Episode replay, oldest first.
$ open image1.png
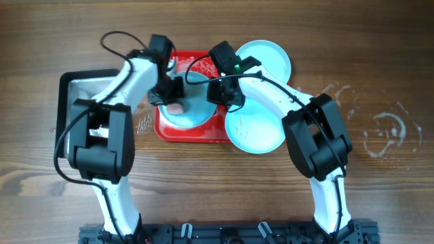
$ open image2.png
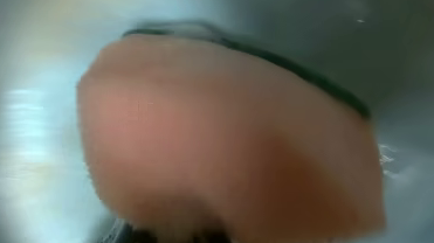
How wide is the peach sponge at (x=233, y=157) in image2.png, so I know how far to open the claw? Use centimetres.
The real-world width of the peach sponge at (x=233, y=157) in image2.png is close to 3.7 cm.

